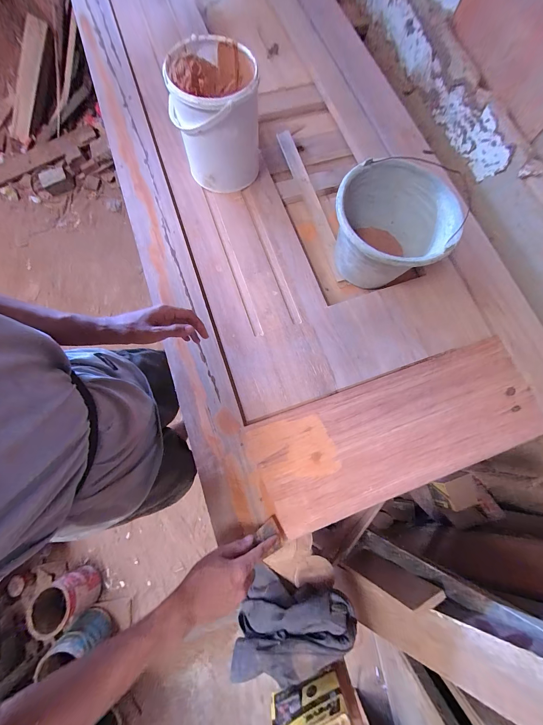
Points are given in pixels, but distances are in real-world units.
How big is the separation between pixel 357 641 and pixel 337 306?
1.659m

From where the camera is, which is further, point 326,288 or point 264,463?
point 326,288

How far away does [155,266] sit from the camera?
58.0 cm

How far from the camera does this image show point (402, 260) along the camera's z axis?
18.07 inches

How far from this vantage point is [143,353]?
2.288ft

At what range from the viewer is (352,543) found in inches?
30.32

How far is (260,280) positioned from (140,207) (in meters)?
0.352

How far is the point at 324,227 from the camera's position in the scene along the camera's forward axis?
0.653 m

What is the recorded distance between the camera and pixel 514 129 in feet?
2.158

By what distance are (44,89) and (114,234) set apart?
3.744 ft

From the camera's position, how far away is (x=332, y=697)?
17.80 inches

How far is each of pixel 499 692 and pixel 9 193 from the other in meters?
3.043

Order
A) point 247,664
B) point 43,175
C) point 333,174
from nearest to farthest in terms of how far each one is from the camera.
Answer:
point 247,664 → point 333,174 → point 43,175

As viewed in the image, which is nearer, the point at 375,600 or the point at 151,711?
the point at 375,600

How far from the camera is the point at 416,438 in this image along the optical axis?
1.658ft

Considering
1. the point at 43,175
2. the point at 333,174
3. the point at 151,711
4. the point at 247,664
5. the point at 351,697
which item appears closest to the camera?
the point at 247,664

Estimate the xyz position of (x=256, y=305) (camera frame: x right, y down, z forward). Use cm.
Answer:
(-3.3, -12.7, 56.4)

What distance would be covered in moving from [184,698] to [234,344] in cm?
167.0

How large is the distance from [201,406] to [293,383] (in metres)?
0.194

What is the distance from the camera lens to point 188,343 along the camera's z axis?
20.60 inches

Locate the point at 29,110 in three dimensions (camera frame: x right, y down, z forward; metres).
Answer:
(-1.659, -1.729, 1.724)

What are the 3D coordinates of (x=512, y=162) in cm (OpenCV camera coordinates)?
(66.5, -55.0, 69.2)

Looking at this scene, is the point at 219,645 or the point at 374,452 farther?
the point at 219,645
